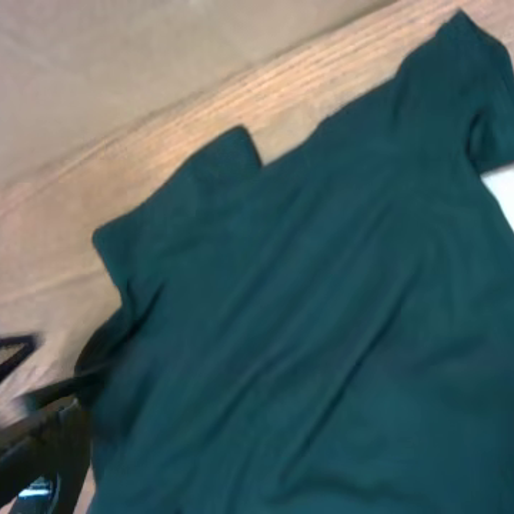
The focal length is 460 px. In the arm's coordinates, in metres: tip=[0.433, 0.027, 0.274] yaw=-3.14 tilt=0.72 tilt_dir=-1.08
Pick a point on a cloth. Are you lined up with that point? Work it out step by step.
Cloth: at (333, 347)
Going straight down, the gripper lands at: (450, 369)
Offset right in the picture ≈ -0.094 m
Offset up in the picture ≈ 0.015 m
Picture right, in the arm's axes = (cos(yaw), sin(yaw)) = (cos(-3.14), sin(-3.14)) = (-1.000, -0.002)
Picture up, in the arm's axes = (-sin(yaw), cos(yaw)) = (0.002, -1.000)
Move = offset right × picture right + offset up × picture up = -0.094 × (-1.000, -0.002) + 0.015 × (0.002, -1.000) = (0.094, -0.015) m
New position = tip + move = (0.433, 0.027) + (0.094, -0.015) = (0.527, 0.012) m
Length of the move = √(0.094² + (-0.015)²) = 0.095 m
Lined up (within 0.02 m)? 0.095 ≥ 0.02, so no
